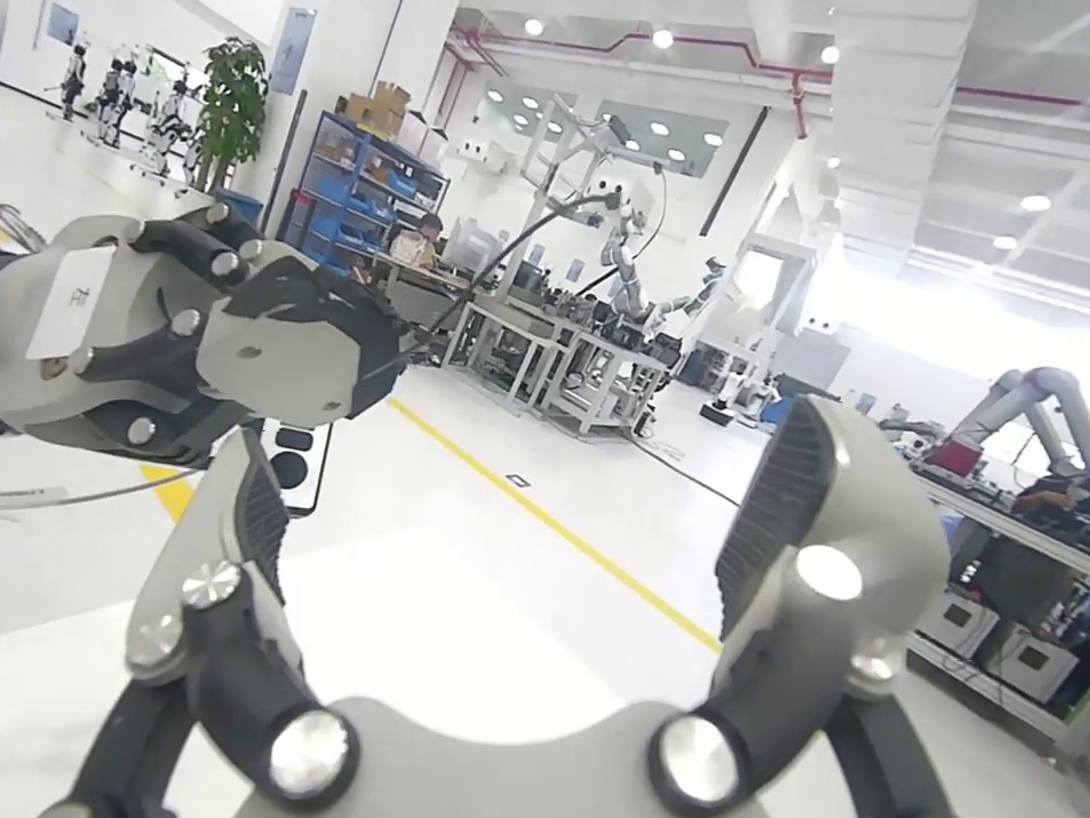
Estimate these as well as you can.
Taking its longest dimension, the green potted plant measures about 128 centimetres.
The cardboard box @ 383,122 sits 477 centimetres from the camera.
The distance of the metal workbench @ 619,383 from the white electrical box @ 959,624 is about 260 centimetres.
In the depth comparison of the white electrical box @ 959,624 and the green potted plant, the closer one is the white electrical box.
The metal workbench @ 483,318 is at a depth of 460 centimetres.
